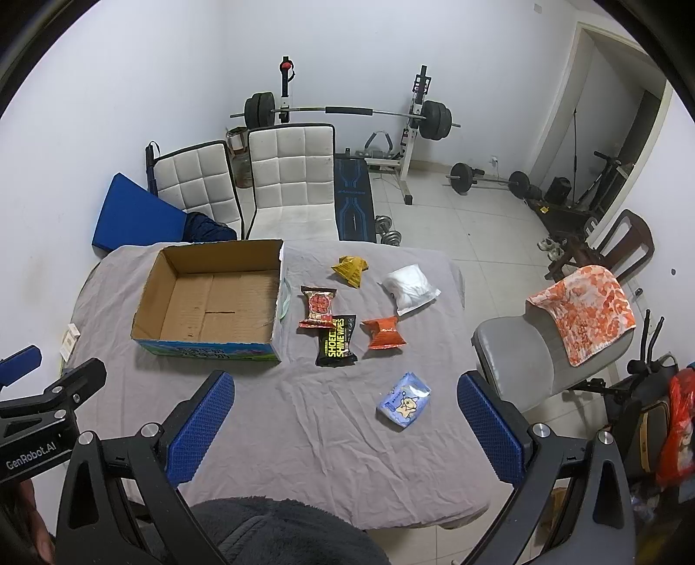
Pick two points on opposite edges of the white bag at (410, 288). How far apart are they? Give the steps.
Actual span ≈ 11.4 cm
Opposite edges: (399, 268), (421, 307)
Span in the image = √((421 - 399)² + (307 - 268)²) = 45 px
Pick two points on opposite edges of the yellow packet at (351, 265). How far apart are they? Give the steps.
Actual span ≈ 7.1 cm
Opposite edges: (344, 280), (356, 256)
Span in the image = √((356 - 344)² + (280 - 256)²) = 27 px
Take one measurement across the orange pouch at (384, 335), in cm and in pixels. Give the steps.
Actual span ≈ 7.2 cm
Opposite edges: (382, 318), (386, 349)
Span in the image = √((386 - 382)² + (349 - 318)²) = 31 px
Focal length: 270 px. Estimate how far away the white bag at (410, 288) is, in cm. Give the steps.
Depth = focal length × actual span / span in the image = 270 × 11.4 / 45 = 68.4 cm
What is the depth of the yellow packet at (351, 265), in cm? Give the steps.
Depth = focal length × actual span / span in the image = 270 × 7.1 / 27 = 71.0 cm
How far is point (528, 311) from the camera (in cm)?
98.0
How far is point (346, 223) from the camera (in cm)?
162.7
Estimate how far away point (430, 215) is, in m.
1.929
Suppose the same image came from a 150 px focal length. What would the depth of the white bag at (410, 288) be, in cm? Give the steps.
Depth = focal length × actual span / span in the image = 150 × 11.4 / 45 = 38.0 cm
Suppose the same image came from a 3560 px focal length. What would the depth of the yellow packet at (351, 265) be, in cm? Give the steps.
Depth = focal length × actual span / span in the image = 3560 × 7.1 / 27 = 936.1 cm
